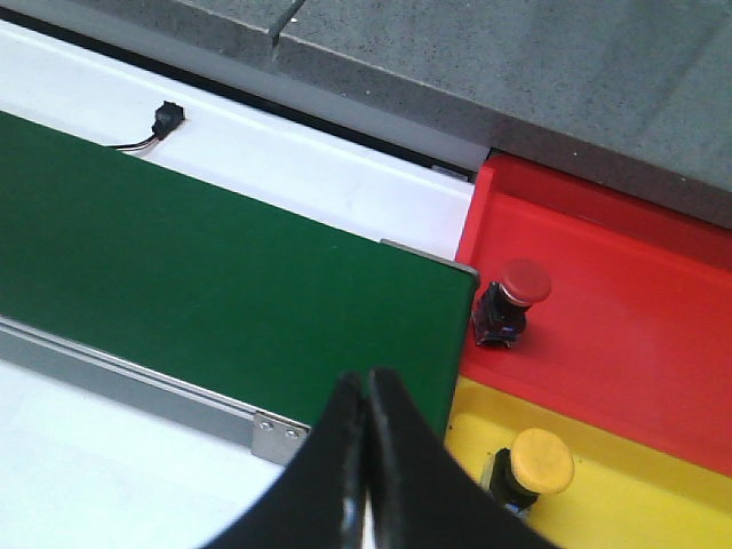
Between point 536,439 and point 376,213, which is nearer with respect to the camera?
point 536,439

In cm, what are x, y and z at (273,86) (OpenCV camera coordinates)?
(-8.8, -17.4, 56.0)

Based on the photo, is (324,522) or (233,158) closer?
(324,522)

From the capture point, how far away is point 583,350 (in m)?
0.474

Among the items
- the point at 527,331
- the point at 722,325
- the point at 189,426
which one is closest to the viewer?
the point at 189,426

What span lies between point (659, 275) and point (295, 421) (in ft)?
1.303

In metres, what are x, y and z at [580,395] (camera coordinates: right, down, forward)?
(0.171, 0.105, 0.445)

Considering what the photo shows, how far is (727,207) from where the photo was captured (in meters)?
0.503

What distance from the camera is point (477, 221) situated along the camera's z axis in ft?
1.644

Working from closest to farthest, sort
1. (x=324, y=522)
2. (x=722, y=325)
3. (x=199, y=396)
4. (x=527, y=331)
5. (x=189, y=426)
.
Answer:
(x=324, y=522) → (x=199, y=396) → (x=189, y=426) → (x=527, y=331) → (x=722, y=325)

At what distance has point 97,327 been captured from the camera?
1.110 feet

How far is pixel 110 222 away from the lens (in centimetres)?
38.5

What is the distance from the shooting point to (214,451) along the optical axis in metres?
0.375

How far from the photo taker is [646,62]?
606 mm

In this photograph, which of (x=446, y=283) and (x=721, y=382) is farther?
(x=721, y=382)

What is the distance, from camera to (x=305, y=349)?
35.5 cm

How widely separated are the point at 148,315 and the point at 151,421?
3.16 inches

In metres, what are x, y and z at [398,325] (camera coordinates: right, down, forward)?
(0.024, 0.043, 0.377)

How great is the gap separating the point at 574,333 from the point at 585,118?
19.7 cm

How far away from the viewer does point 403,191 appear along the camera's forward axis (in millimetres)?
548

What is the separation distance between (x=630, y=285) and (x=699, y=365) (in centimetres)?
8.8

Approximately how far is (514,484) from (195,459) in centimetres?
20.2

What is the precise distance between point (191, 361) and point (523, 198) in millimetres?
371
